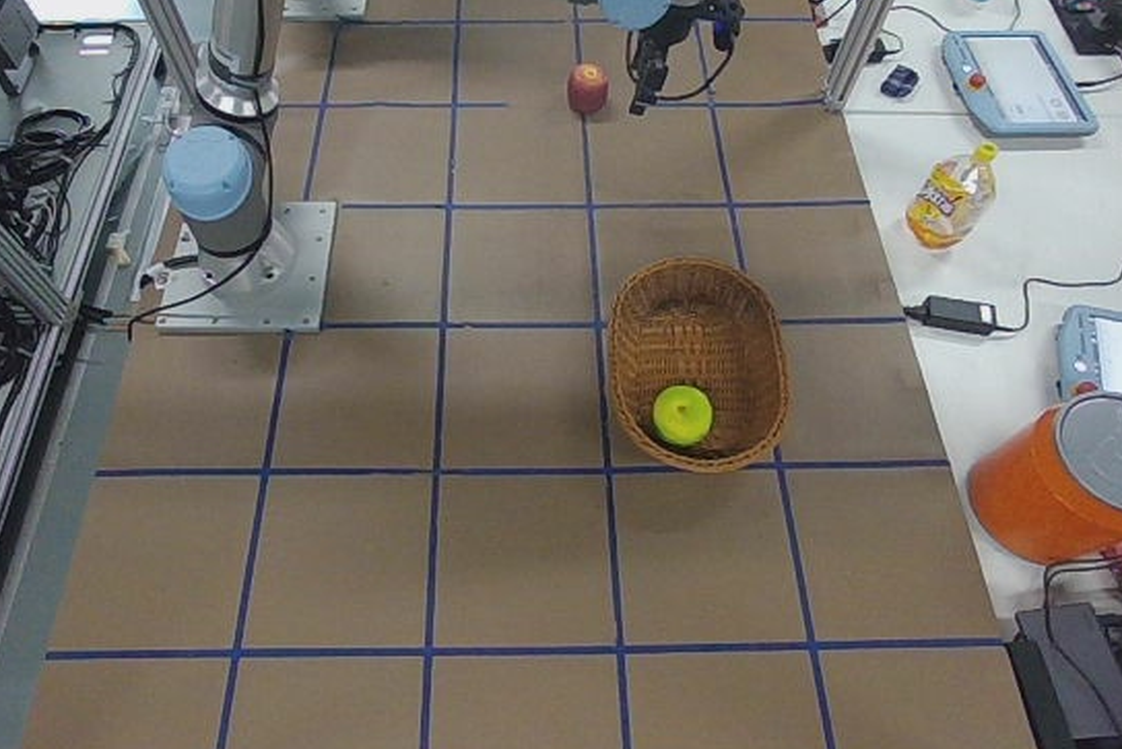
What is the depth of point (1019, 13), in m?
1.656
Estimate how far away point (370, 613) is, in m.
0.970
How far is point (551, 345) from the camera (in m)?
1.165
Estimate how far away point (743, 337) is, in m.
1.141
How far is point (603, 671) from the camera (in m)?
0.931
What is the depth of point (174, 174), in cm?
102.1
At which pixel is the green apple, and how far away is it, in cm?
(683, 415), 101.0 cm
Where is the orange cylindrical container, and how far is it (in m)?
(1079, 475), 0.920 m
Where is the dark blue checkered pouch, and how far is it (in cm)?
(900, 81), 152.0 cm
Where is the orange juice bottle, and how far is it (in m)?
(955, 188), 1.264 m
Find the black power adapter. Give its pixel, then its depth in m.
(960, 314), 1.255 m
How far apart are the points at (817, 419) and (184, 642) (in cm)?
90.2
